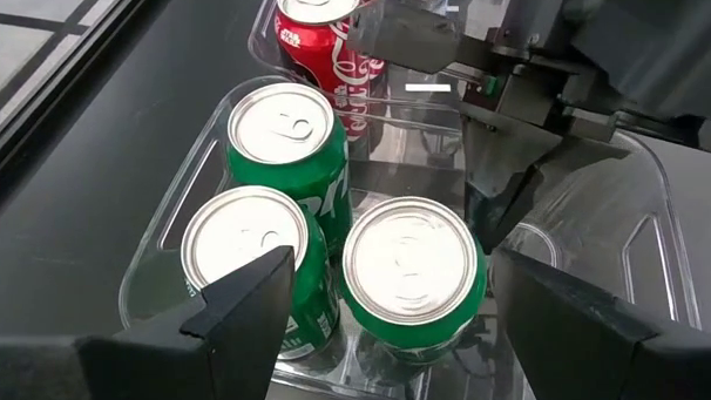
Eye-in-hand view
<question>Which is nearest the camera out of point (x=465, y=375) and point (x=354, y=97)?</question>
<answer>Point (x=465, y=375).</answer>
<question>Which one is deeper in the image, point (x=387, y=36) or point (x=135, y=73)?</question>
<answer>Point (x=135, y=73).</answer>
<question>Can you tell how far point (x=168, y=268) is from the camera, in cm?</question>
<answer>29.6 cm.</answer>
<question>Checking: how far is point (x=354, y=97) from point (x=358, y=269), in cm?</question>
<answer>17.3 cm.</answer>
